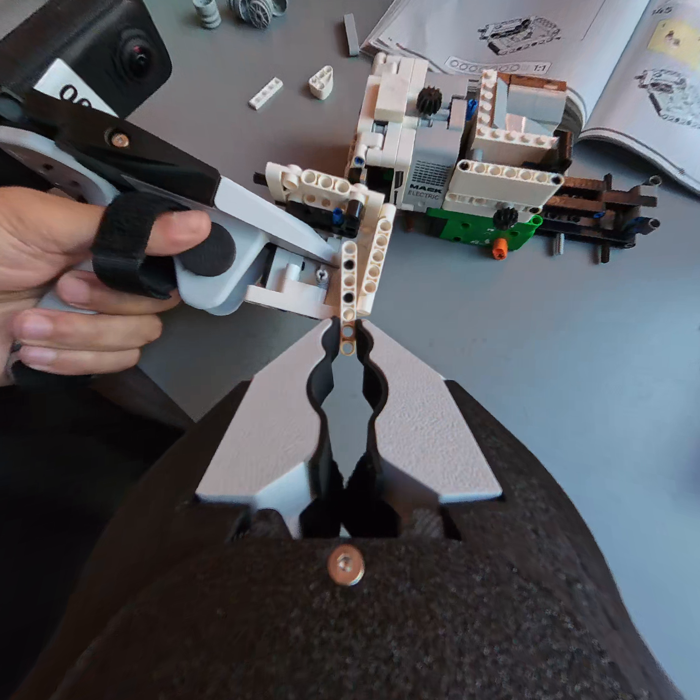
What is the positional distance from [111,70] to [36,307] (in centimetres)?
12.9

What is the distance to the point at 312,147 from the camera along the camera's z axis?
24.2cm

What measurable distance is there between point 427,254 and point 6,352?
0.24 m

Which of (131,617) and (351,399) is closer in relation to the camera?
(131,617)

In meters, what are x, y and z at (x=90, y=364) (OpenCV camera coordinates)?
(-0.125, 0.007, 0.148)

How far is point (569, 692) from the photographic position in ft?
0.12

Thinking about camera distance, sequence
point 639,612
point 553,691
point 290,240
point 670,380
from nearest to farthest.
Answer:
1. point 553,691
2. point 290,240
3. point 639,612
4. point 670,380

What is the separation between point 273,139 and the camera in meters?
0.24

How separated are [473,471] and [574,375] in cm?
18.1

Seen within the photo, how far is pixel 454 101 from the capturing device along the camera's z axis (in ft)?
0.56

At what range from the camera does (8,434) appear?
169mm

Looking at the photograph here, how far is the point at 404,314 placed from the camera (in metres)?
0.21

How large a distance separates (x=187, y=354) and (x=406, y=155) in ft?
0.59

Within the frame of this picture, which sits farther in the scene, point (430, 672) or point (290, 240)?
point (290, 240)

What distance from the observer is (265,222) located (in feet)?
0.47

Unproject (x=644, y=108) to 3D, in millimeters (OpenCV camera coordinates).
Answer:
(220, -181, 229)

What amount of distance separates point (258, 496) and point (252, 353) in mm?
154

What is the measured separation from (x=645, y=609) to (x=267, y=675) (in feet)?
0.81

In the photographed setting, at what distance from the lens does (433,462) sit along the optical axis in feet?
0.23

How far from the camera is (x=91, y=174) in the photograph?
0.13 metres

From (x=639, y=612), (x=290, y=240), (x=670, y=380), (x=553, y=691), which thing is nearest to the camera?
(x=553, y=691)

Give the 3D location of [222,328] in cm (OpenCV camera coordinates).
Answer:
(-8.7, -1.5, 21.0)
